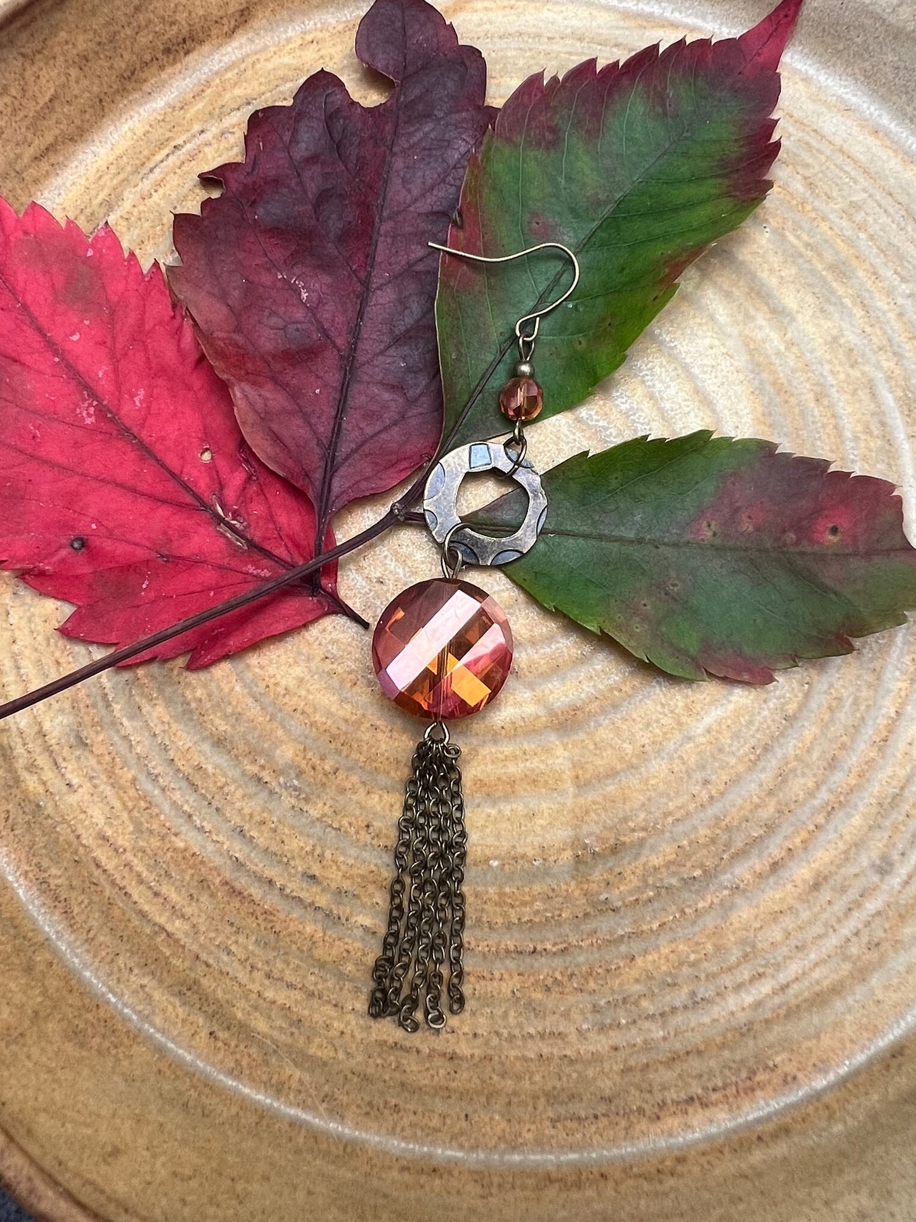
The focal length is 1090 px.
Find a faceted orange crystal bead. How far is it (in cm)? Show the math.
Position in the image: (442, 649)
Edge pixels: (391, 698), (495, 599)
Span in the image = √((495 - 391)² + (698 - 599)²) = 144 px
True span ≈ 1.8 cm
Distance = focal length × true span / span in the image = 1090 × 1.8 / 144 = 13.6 cm
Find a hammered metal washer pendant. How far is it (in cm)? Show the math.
Position in the image: (449, 503)
Edge pixels: (445, 455), (520, 555)
Span in the image = √((520 - 445)² + (555 - 455)²) = 125 px
True span ≈ 1.6 cm
Distance = focal length × true span / span in the image = 1090 × 1.6 / 125 = 14.0 cm
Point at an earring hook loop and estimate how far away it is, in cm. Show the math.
Position in the image: (535, 313)
Edge pixels: (428, 242), (549, 312)
Span in the image = √((549 - 428)² + (312 - 242)²) = 140 px
True span ≈ 1.8 cm
Distance = focal length × true span / span in the image = 1090 × 1.8 / 140 = 14.0 cm
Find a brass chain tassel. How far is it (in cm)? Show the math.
Position in the image: (425, 892)
Edge pixels: (413, 1029), (440, 721)
Span in the image = √((440 - 413)² + (1029 - 721)²) = 309 px
True span ≈ 3.8 cm
Distance = focal length × true span / span in the image = 1090 × 3.8 / 309 = 13.4 cm
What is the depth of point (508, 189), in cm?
14.0
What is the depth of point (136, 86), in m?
0.15
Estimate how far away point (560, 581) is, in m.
0.14
